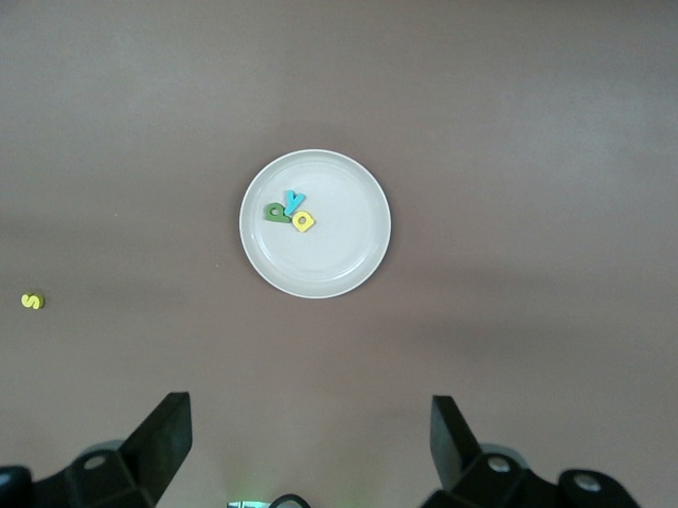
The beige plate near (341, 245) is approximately 20.0 cm in width.
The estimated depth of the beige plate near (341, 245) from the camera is 56.7 cm.
